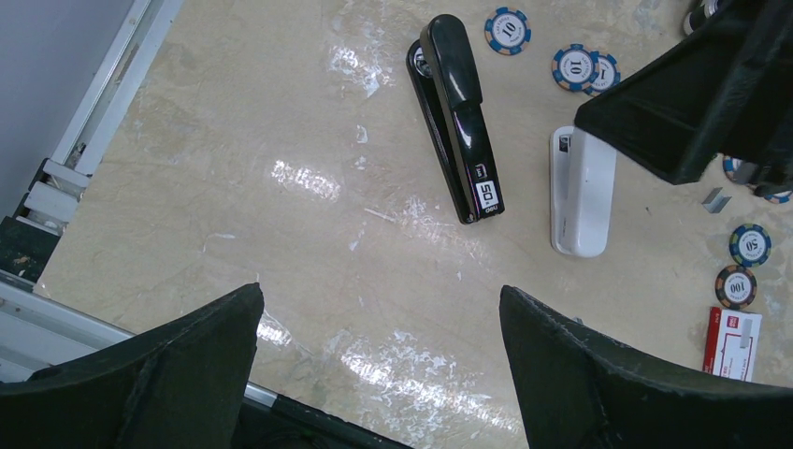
Along the line the hand is pointing, how far ahead of the fingertips does the black stapler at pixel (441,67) lie? Give it in millimeters. A rough figure will do. Just the number.
179
can u tell if the black stapler is left or right of gripper
right
